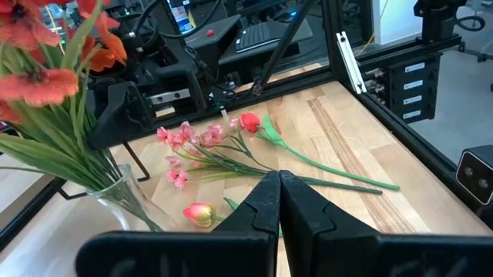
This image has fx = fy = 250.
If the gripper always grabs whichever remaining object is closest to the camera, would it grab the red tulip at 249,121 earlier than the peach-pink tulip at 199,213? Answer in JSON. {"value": "no"}
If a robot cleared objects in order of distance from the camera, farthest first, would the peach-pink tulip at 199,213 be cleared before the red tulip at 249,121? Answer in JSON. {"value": "no"}
